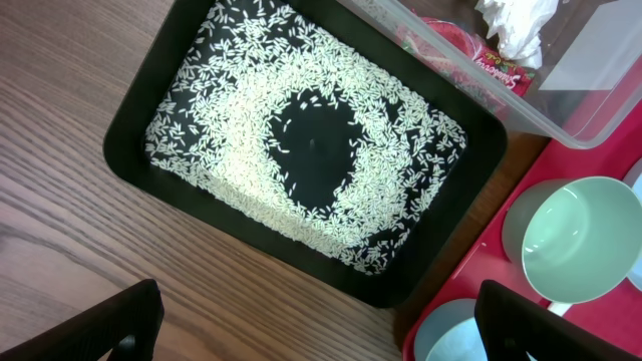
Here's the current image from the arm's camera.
[INFO] left/right shift for the white tissue at (516, 18): Right by 15.0 centimeters
[INFO] fingertip approach offset of the white tissue at (516, 18): 20.8 centimeters
[INFO] TCP vertical move in camera frame for the white tissue at (516, 18): Up
